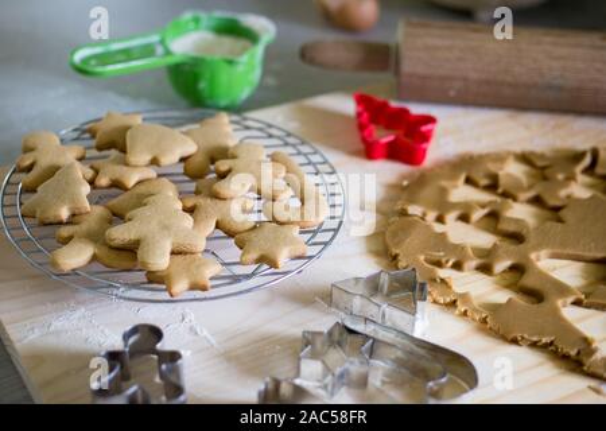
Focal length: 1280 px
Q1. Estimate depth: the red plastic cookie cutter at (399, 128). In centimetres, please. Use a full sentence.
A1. The depth of the red plastic cookie cutter at (399, 128) is 101.5 centimeters.

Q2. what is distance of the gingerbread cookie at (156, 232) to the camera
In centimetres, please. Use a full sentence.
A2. From the lens, the gingerbread cookie at (156, 232) is about 81.7 centimeters away.

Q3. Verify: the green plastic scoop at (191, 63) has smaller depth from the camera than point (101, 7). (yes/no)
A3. yes

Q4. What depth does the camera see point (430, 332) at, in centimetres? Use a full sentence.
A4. From the viewpoint of this photo, point (430, 332) is 82.1 centimeters away.

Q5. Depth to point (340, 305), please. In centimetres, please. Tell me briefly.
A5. Looking through the camera, point (340, 305) is about 82.9 centimeters away.

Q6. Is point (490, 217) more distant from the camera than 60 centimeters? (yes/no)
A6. yes

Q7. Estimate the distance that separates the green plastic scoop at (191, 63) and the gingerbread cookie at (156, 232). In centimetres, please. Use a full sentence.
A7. From the green plastic scoop at (191, 63) to the gingerbread cookie at (156, 232) it is 23.2 centimeters.

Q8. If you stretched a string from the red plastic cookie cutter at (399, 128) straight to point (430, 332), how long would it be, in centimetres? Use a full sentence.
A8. Taking depth into account, the red plastic cookie cutter at (399, 128) and point (430, 332) are 24.2 centimeters apart.

